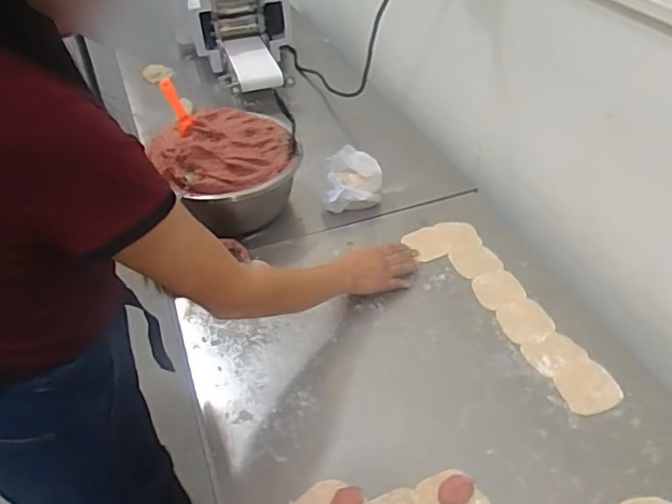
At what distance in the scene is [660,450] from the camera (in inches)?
28.65

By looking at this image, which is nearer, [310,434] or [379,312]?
[310,434]

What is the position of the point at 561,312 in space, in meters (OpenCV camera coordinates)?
(0.392, 0.104, 0.982)

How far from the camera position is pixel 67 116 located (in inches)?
20.49

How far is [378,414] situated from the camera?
0.771 m

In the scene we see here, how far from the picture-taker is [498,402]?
2.553 ft

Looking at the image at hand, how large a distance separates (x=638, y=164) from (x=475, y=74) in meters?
0.453

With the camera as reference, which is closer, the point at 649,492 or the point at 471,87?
the point at 649,492

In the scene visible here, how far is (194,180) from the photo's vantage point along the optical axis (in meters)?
0.997

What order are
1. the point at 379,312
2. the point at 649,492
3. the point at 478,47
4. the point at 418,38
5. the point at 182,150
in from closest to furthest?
the point at 649,492 → the point at 379,312 → the point at 182,150 → the point at 478,47 → the point at 418,38

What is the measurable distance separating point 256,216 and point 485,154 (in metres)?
0.511

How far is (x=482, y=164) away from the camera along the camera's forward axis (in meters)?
1.222

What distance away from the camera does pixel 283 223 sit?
1.111 m

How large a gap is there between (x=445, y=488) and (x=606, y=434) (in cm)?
23.5

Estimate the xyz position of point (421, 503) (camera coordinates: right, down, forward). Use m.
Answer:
(0.101, 0.299, 0.673)

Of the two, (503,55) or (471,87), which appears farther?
(471,87)

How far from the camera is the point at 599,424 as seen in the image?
75.3cm

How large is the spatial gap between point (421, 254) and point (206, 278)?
0.467m

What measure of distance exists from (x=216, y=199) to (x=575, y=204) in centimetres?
61.3

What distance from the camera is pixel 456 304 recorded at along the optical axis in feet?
3.032

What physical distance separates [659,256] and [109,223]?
2.477 feet

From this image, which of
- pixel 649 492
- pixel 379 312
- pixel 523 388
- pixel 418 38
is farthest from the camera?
pixel 418 38

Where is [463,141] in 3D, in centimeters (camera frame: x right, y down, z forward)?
(28.5, -24.7, 126.4)
